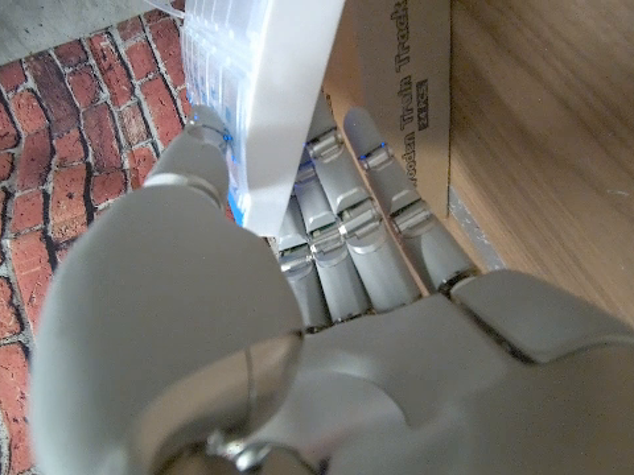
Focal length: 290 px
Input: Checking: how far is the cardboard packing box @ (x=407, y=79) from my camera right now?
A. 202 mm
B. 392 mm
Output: A. 202 mm
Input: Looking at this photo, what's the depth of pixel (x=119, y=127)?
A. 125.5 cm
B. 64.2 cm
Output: B. 64.2 cm
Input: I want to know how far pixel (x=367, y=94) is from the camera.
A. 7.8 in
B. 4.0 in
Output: A. 7.8 in
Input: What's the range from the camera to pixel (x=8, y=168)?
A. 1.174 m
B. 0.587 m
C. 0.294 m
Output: B. 0.587 m
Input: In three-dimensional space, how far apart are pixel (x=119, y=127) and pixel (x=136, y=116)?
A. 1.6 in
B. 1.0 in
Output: A. 1.6 in
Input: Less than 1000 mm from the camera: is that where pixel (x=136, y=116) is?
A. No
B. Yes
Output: B. Yes
